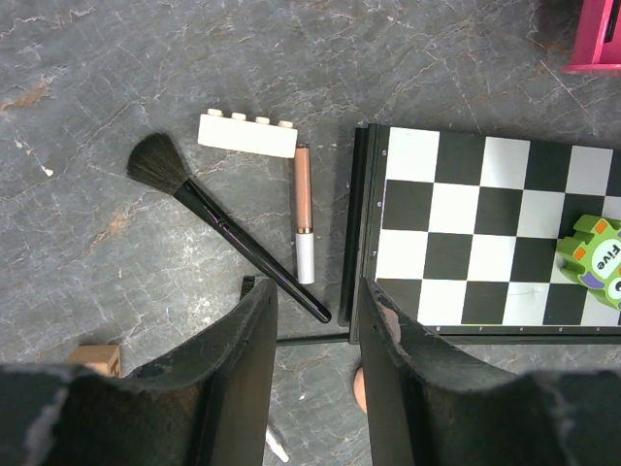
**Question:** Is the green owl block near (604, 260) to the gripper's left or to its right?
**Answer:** Right.

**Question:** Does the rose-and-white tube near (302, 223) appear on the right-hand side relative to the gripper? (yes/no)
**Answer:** No.

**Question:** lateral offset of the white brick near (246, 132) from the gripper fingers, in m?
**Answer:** Left 0.046 metres.

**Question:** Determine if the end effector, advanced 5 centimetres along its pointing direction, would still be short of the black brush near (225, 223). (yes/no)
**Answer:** Yes.

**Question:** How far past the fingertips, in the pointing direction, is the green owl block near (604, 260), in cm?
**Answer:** Approximately 10.0 centimetres.

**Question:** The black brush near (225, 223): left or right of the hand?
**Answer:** Left.

